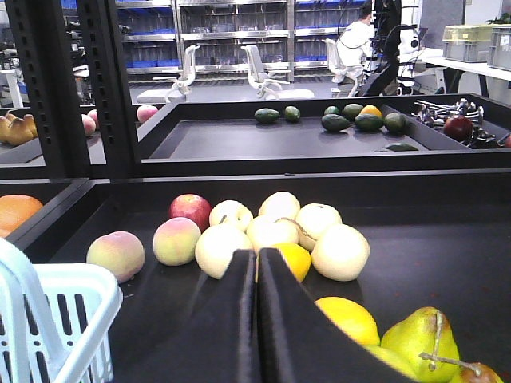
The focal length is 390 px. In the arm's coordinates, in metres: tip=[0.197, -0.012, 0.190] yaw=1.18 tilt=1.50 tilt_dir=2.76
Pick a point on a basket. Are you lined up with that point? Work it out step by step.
Basket: pixel (59, 307)
Spot straight below the gripper: below the picture
Gap right in the picture: about -0.177 m
Gap up in the picture: about 0.190 m
Picture right, in the arm's axes = (cos(yaw), sin(yaw)) = (cos(1.18), sin(1.18)) = (0.381, 0.925)
Picture up, in the arm's axes = (-sin(yaw), cos(yaw)) = (-0.925, 0.381)
Move = gap right * picture right + gap up * picture up = -0.177 * (0.381, 0.925) + 0.190 * (-0.925, 0.381) = (-0.243, -0.091) m
New position = tip + move = (0.197, -0.012) + (-0.243, -0.091) = (-0.046, -0.103) m
Distance to move = sqrt((-0.243)^2 + (-0.091)^2) = 0.259 m
Lined up (within 0.02 m)? 0.259 >= 0.02, so no
